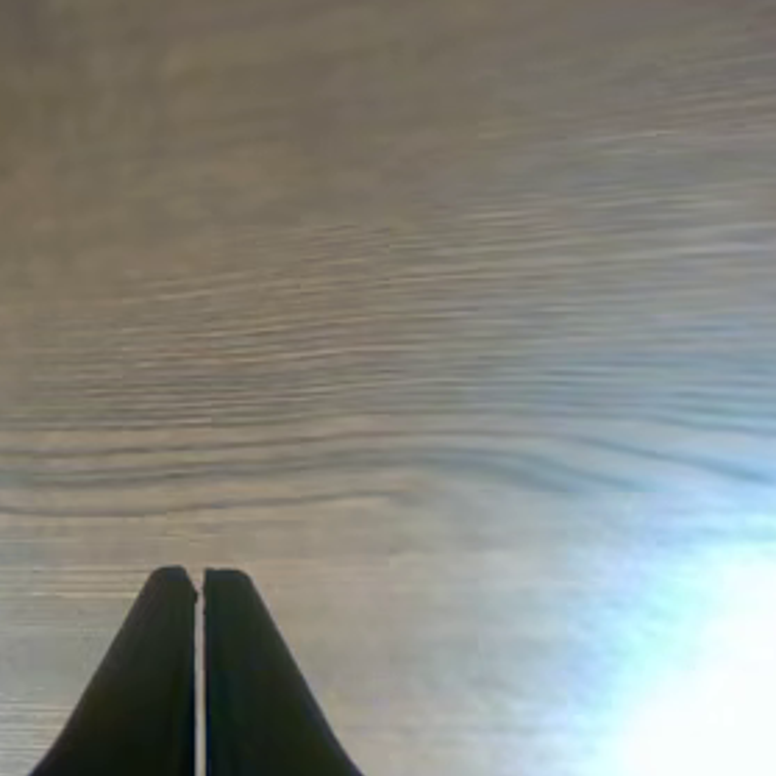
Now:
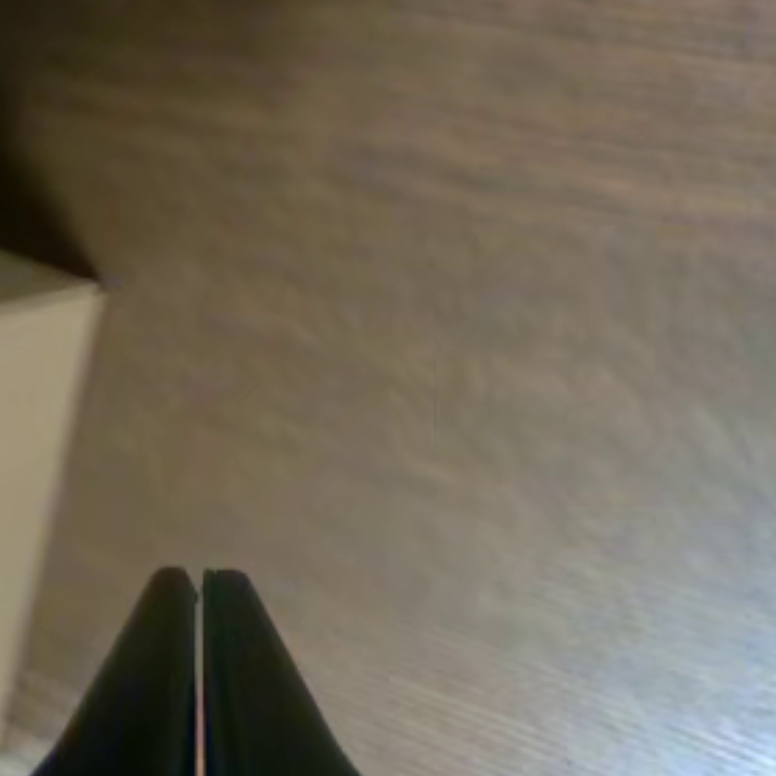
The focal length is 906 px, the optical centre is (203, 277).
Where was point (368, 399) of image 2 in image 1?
out of view
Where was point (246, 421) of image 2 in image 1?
out of view
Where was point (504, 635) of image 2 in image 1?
out of view
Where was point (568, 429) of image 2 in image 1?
out of view
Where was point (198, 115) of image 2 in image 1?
out of view
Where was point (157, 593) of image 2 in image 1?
on the gripper
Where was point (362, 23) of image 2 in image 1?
out of view
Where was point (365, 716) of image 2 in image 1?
out of view
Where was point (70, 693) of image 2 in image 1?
out of view
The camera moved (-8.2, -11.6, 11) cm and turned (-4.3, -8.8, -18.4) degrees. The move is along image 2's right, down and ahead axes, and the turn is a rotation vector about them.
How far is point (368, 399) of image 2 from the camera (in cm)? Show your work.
Same point in image 1: out of view, so can't triangulate
Estimated depth ~ 18.7 cm
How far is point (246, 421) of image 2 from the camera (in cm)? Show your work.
Same point in image 1: out of view, so can't triangulate
Estimated depth ~ 19.8 cm
